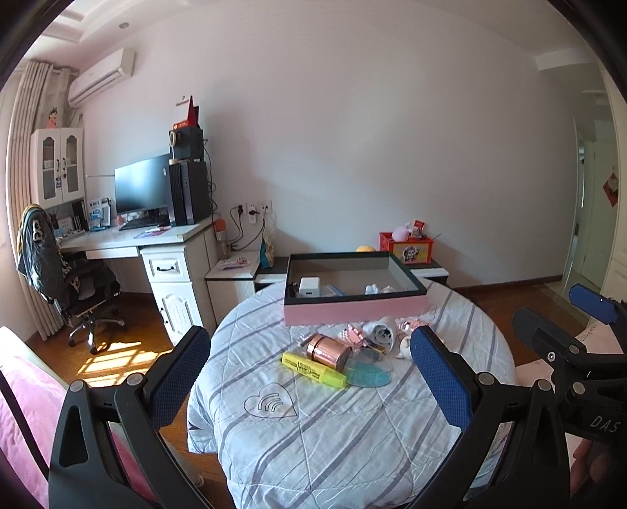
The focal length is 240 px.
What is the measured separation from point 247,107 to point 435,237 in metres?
1.628

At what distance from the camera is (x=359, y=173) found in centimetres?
148.9

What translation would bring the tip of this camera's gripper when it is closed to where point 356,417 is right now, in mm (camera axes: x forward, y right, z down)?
(113, 59, 160)

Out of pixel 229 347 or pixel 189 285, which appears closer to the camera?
pixel 229 347

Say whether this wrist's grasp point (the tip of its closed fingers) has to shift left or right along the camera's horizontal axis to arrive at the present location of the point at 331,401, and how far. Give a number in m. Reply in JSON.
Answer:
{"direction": "right", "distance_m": 0.030}

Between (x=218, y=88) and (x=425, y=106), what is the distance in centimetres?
146.1

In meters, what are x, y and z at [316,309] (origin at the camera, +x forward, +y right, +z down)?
(0.432, 0.014, 0.094)

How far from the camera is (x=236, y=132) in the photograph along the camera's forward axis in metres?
1.385

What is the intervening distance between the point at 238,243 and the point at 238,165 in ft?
1.755

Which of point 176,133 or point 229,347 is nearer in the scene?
point 229,347

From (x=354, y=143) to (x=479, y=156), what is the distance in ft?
3.432

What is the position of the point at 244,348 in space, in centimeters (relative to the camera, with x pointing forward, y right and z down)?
(37.1, -10.6, 15.0)

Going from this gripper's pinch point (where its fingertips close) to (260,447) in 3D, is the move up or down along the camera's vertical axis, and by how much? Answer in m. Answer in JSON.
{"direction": "down", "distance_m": 0.181}

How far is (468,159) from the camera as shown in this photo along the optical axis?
4.714 feet

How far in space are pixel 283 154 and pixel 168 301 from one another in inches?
44.79

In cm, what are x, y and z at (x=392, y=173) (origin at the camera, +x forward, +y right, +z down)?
(148.9, 56.9, -56.9)

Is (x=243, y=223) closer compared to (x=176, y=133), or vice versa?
(x=176, y=133)

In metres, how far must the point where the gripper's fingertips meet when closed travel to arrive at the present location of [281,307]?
0.382

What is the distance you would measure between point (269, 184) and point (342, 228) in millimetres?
565

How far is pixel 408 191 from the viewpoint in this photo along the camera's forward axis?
152.8 cm

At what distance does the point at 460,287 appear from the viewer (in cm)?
178.7

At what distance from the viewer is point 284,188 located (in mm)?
1518

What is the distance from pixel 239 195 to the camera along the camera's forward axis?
152.6 centimetres

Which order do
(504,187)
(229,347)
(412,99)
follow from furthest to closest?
(504,187)
(412,99)
(229,347)

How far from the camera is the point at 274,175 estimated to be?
1.490 m

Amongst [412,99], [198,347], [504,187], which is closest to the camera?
[198,347]

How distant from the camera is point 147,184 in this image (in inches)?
51.95
